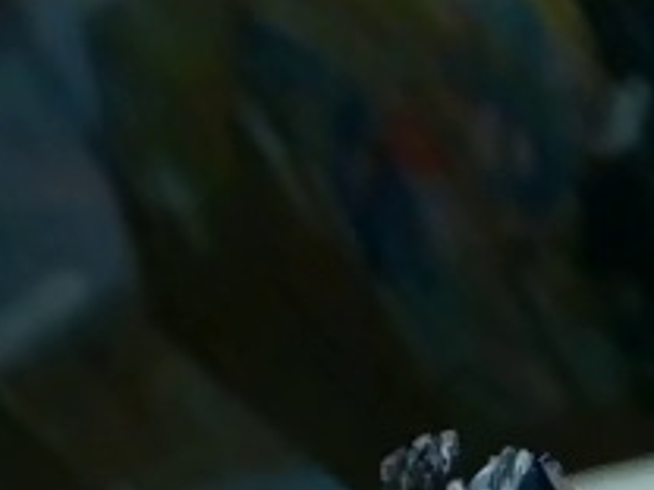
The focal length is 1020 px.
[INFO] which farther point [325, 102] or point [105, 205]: point [105, 205]
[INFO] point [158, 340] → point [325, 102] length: 0.48 m
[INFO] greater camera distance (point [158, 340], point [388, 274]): point [158, 340]
